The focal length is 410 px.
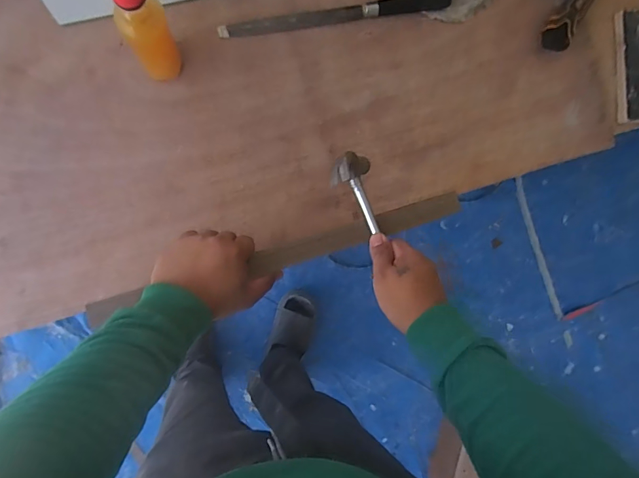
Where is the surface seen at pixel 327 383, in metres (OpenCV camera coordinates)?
(0.023, 0.435, 1.223)

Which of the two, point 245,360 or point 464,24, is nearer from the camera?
point 464,24

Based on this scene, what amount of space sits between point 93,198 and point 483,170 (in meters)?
0.56

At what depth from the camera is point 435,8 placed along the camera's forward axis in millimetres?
600

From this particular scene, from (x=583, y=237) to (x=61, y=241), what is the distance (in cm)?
147.1

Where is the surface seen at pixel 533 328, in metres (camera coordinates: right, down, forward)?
(0.699, 0.293, 1.336)

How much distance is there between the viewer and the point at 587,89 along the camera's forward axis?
663 millimetres

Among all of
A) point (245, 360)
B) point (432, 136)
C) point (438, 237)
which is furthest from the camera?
point (438, 237)

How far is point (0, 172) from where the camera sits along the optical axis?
511 millimetres

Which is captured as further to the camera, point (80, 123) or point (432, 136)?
point (432, 136)

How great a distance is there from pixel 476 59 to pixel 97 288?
24.79 inches

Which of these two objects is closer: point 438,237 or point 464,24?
point 464,24

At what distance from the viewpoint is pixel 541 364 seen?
4.409 feet

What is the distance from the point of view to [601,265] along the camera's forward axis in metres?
1.38

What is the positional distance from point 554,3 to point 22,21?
756mm

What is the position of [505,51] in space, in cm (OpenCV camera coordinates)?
(28.1, -28.3, 62.5)

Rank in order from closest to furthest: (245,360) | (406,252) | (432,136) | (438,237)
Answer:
1. (406,252)
2. (432,136)
3. (245,360)
4. (438,237)

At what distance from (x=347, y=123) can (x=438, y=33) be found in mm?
194

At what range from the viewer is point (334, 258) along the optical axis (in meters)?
1.20

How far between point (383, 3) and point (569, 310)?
121.5cm

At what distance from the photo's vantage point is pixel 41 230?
52.5 cm

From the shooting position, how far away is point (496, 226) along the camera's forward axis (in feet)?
4.29

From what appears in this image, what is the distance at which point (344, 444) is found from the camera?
507mm
